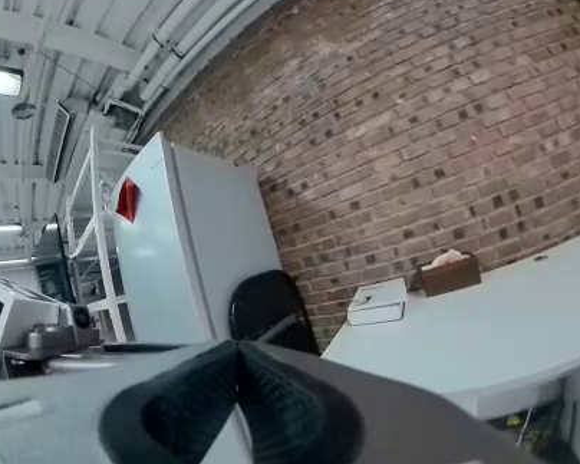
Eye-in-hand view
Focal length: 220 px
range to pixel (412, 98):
84cm
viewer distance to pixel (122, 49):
108cm
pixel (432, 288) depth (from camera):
73cm
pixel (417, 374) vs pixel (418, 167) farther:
pixel (418, 167)
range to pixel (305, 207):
109cm
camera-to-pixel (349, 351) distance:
55cm
